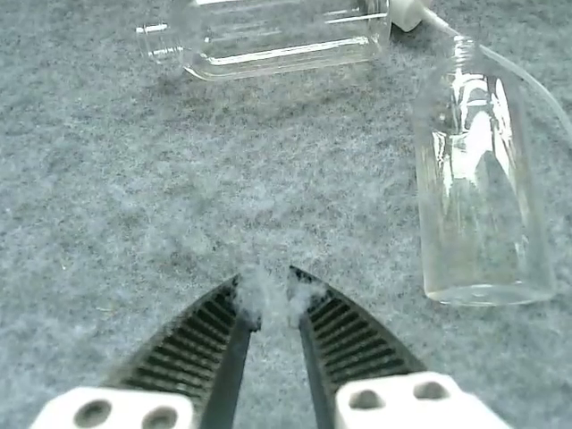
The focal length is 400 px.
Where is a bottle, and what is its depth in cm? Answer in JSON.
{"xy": [221, 39], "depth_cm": 21.0}
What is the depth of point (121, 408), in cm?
7.4
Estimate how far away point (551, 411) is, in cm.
14.6
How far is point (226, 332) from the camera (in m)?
0.10
